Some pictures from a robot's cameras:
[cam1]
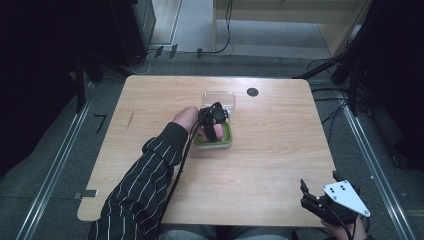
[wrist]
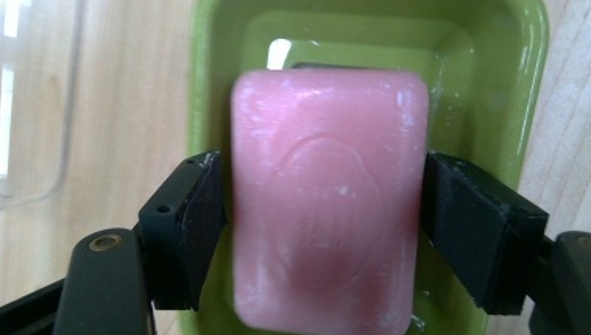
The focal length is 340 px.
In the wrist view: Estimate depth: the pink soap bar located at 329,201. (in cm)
Approx. 7.8 cm.
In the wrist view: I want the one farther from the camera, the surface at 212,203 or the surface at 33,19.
The surface at 33,19.
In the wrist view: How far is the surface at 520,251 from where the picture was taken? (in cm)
Approx. 6.4 cm.
